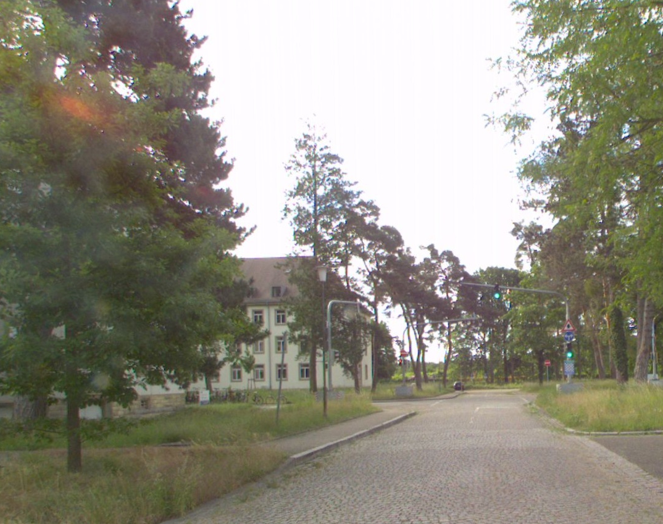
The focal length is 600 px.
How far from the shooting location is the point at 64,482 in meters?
9.65

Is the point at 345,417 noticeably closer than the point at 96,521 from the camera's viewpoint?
No

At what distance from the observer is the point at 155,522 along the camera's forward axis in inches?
296

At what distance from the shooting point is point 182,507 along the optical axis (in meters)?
7.93

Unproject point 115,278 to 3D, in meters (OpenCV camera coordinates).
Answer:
(-3.23, 0.36, 10.73)

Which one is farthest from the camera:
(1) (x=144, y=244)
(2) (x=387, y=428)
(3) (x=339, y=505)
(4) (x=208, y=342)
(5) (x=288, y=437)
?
(2) (x=387, y=428)

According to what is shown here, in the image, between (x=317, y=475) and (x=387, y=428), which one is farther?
(x=387, y=428)

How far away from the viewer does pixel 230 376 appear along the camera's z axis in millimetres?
80868

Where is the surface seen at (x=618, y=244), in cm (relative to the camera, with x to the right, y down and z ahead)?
(397, -31, 786)

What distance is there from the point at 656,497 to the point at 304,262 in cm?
4632

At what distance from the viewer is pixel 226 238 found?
33.8 feet

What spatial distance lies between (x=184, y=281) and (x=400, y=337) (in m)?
46.5

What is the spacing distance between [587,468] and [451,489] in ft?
9.89

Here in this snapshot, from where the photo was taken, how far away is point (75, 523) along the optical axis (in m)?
7.48

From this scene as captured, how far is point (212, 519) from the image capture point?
7306 millimetres

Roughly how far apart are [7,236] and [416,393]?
45.3m

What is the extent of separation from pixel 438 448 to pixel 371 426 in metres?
7.54

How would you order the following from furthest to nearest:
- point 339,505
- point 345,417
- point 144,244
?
point 345,417, point 144,244, point 339,505

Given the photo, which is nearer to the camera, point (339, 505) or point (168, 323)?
point (339, 505)

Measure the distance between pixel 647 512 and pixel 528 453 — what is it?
5.25 metres

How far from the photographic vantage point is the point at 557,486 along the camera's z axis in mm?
7515

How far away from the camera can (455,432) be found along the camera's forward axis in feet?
52.4

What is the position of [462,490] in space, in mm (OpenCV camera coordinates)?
(1696, 2955, 7434)
